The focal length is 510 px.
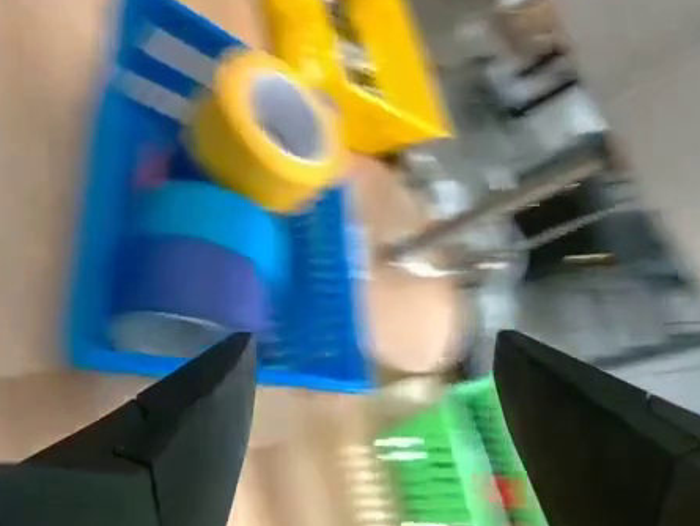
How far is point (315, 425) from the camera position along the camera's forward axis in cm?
25.2

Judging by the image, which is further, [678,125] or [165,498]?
[678,125]

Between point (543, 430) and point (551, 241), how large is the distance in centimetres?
229.9

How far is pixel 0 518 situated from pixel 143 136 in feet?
0.672

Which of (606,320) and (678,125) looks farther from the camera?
(606,320)

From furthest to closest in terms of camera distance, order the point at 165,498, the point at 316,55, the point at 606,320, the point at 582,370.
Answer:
1. the point at 606,320
2. the point at 316,55
3. the point at 582,370
4. the point at 165,498

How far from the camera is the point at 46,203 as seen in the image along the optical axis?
184 millimetres

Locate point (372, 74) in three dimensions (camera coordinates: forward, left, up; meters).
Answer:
(0.397, -0.017, 0.146)

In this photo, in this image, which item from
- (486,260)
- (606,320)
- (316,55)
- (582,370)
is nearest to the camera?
(582,370)

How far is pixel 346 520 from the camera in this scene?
0.802ft

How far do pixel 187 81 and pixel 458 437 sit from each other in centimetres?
19.8

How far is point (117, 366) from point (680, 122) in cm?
16.8

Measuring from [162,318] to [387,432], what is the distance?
0.517ft

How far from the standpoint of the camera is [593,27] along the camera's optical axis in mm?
166

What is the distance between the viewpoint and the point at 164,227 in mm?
157

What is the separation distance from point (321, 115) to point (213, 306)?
91 millimetres

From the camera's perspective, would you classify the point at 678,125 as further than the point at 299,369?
No

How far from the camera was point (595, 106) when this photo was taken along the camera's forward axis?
158mm

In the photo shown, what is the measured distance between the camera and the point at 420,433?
0.248 m

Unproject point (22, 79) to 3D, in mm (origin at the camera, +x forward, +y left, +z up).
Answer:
(194, 129, 72)

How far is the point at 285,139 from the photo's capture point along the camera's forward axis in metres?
0.182

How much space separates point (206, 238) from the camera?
0.157 m

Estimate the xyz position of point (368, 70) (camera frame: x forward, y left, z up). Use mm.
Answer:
(397, -14, 150)
